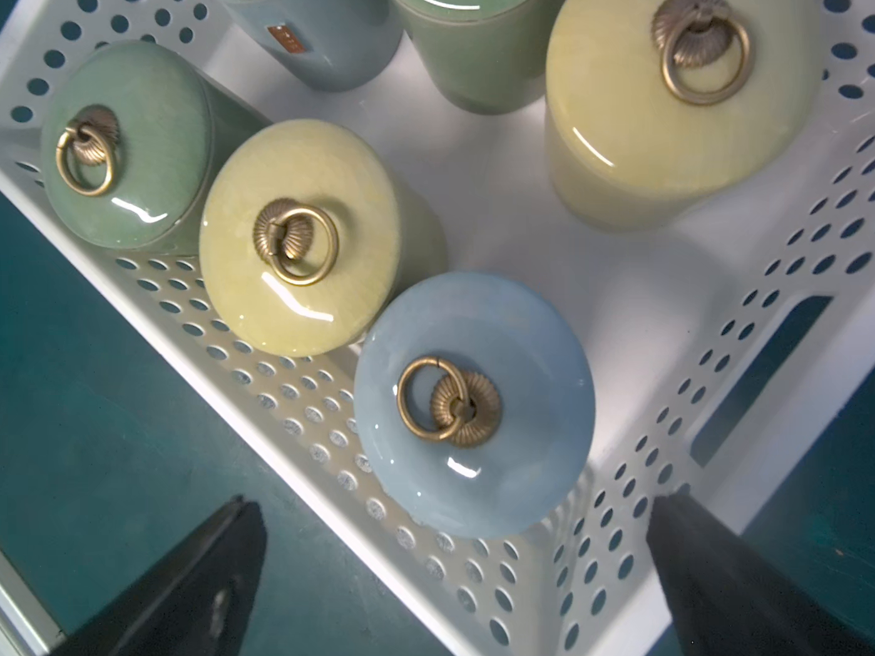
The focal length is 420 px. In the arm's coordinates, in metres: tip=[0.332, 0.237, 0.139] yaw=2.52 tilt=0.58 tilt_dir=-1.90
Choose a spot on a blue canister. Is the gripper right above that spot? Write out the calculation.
Blue canister: pixel (479, 459)
Where the gripper would land: (471, 480)
Error right in the picture ~ 0.003 m
Error up in the picture ~ 0.006 m
Picture right, in the arm's axes = (cos(yaw), sin(yaw)) = (cos(2.52), sin(2.52)) = (-0.813, 0.582)
Picture up, in the arm's axes = (-sin(yaw), cos(yaw)) = (-0.582, -0.813)
Move = error right * picture right + error up * picture up = 0.003 * (-0.813, 0.582) + 0.006 * (-0.582, -0.813) = (-0.006, -0.003) m
Goal = tip + move = (0.332, 0.237) + (-0.006, -0.003) = (0.326, 0.234) m
Distance to move = sqrt((-0.006)**2 + (-0.003)**2) = 0.007 m
Lined up (within 0.02 m)? 0.007 < 0.02, so yes
